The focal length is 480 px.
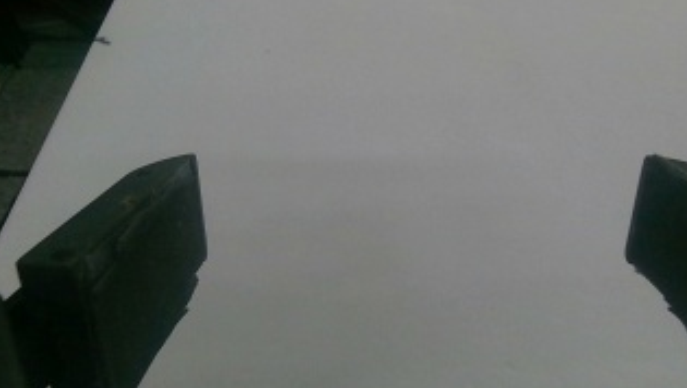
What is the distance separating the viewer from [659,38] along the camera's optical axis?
252 millimetres

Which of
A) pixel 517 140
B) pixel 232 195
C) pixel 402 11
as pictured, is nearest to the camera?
pixel 232 195

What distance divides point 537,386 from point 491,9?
0.205 meters

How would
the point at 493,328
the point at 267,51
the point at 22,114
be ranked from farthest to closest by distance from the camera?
the point at 22,114 → the point at 267,51 → the point at 493,328

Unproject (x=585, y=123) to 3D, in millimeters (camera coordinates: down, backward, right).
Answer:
(-32, -207, 110)

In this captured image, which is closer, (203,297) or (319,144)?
(203,297)

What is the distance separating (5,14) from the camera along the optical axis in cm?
115.1

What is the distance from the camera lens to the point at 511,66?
9.04 inches

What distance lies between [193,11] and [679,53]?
10.32 inches

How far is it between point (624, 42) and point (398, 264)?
19.4 centimetres

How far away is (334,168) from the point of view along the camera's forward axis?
185mm

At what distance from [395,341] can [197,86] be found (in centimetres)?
13.9

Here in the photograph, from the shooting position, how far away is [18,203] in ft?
0.553

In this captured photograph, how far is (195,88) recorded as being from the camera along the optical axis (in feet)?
0.690

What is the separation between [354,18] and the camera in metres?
0.249

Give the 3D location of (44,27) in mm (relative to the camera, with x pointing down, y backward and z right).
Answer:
(-444, -1265, -791)

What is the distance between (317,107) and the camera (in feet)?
0.675

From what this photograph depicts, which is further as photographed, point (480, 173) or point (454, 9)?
point (454, 9)

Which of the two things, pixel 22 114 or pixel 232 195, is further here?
pixel 22 114

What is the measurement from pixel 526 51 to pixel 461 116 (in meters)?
0.067

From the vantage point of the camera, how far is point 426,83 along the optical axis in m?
0.218

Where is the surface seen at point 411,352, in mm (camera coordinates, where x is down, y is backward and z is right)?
(47, -142, 20)

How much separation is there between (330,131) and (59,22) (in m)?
1.373
